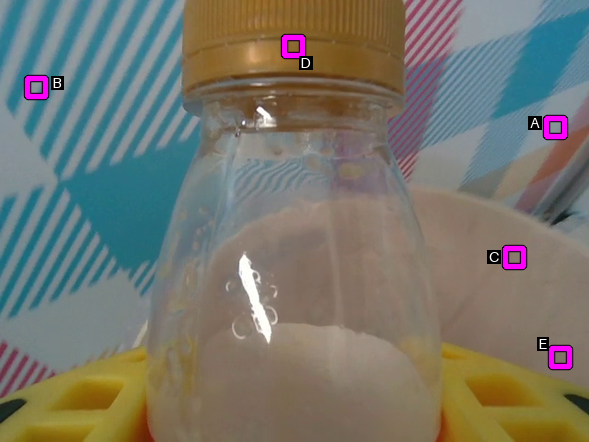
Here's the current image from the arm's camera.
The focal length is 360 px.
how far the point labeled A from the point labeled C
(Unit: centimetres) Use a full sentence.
In the real scene, the point labeled A and the point labeled C are separated by 30.9 cm, point to point.
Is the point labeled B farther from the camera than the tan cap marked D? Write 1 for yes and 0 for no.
1
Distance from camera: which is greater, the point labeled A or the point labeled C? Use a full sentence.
Of the point labeled A and the point labeled C, the one farther from the camera is the point labeled A.
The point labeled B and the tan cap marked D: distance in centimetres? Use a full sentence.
The straight-line distance between the point labeled B and the tan cap marked D is 14.7 cm.
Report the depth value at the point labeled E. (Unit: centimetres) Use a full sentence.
The range from the camera to the point labeled E is 22.2 cm.
